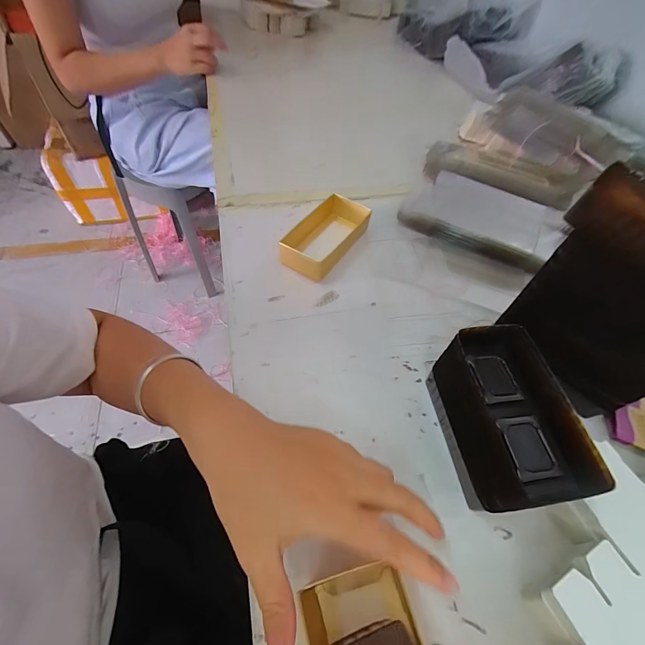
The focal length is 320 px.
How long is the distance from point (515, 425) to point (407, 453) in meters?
0.086

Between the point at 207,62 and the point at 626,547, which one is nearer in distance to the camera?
the point at 626,547

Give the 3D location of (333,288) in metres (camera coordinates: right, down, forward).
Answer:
(0.012, -0.038, 0.363)

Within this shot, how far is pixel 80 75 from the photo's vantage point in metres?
0.802

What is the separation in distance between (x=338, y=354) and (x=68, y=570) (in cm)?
25.5

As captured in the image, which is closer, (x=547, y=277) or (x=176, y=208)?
(x=547, y=277)

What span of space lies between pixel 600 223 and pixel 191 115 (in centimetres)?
88.2

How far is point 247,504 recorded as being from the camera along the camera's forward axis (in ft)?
0.587

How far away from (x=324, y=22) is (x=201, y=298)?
0.938 metres

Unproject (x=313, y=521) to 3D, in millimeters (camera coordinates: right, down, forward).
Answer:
(-5, 107, 175)

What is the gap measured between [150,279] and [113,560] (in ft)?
3.864

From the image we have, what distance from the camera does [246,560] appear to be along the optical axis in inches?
6.95

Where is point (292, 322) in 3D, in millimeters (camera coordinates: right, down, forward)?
(-31, 0, 334)

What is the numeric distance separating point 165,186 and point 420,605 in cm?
104.5

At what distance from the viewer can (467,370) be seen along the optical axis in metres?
0.241

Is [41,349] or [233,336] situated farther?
[233,336]

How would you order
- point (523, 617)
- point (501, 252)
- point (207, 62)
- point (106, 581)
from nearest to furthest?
point (523, 617), point (106, 581), point (501, 252), point (207, 62)

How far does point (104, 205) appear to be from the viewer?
1393 mm

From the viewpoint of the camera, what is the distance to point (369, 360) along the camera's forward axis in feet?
1.027

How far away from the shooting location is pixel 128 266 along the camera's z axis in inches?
52.12

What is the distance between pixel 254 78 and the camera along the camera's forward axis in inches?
29.47

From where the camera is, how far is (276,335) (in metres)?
0.322

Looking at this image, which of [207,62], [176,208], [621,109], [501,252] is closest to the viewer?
[501,252]
